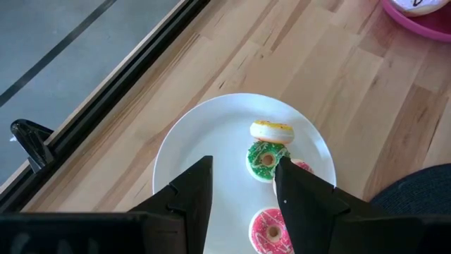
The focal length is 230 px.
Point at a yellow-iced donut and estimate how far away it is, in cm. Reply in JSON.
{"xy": [271, 130], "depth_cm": 25.9}
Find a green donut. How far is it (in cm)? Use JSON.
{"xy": [266, 159], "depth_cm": 26.7}
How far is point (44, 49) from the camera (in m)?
1.658
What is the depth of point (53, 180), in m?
0.290
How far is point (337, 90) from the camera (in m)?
0.305
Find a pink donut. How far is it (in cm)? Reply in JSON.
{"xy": [271, 229], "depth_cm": 23.7}
